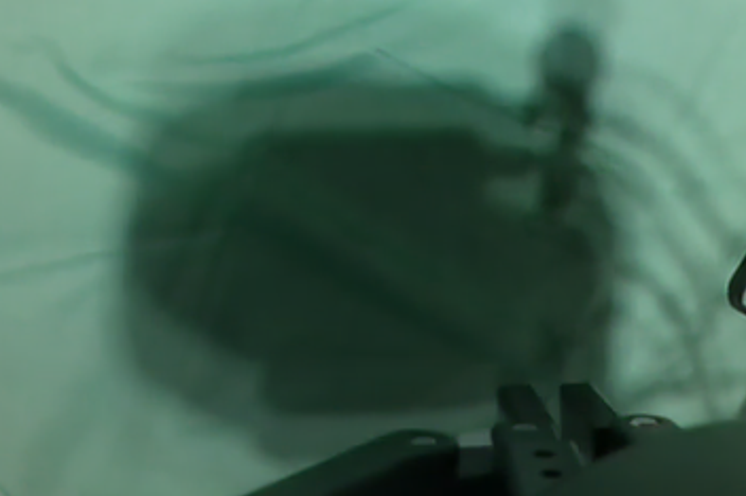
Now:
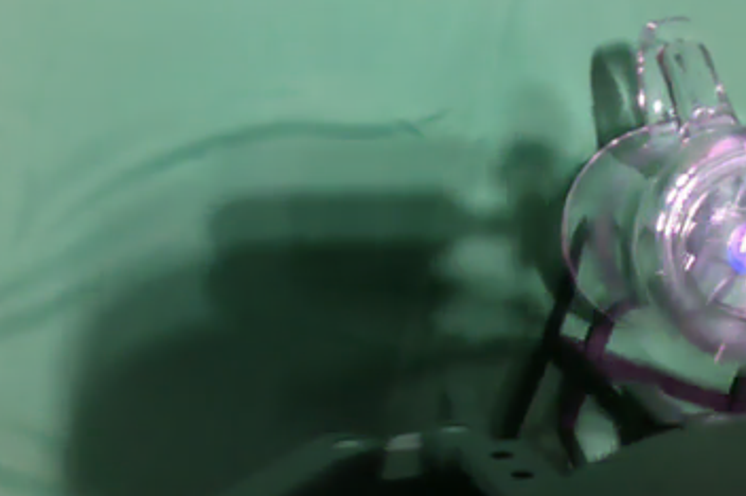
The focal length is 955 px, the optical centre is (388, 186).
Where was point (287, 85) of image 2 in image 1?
out of view
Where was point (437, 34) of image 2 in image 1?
out of view
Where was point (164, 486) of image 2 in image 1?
[404, 261]
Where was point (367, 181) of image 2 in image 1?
out of view
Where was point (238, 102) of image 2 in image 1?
out of view
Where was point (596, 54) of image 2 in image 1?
out of view
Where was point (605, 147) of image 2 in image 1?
out of view
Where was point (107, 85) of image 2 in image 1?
out of view
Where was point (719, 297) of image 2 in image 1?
out of view
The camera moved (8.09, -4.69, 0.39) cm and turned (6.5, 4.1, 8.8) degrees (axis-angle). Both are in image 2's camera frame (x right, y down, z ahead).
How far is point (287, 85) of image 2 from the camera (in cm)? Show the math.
In image 1: out of view, so can't triangulate
Depth by eye: about 39.8 cm
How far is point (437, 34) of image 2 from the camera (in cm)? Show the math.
In image 1: out of view, so can't triangulate
Depth by eye: about 40.5 cm
